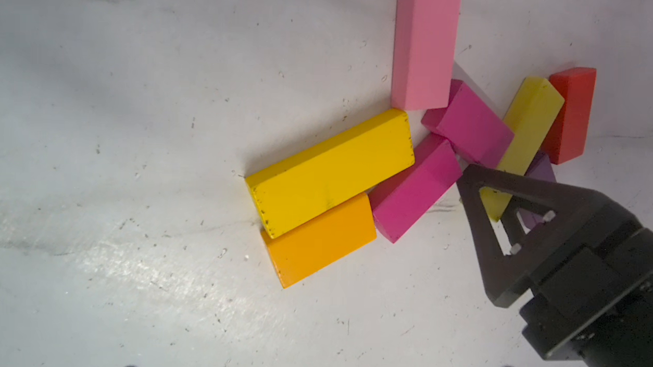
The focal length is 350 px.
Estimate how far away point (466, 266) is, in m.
0.267
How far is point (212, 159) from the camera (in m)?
0.164
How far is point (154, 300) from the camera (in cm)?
17.5
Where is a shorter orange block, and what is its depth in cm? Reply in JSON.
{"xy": [318, 240], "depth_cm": 18.5}
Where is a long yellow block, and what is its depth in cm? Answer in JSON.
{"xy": [329, 173], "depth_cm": 17.6}
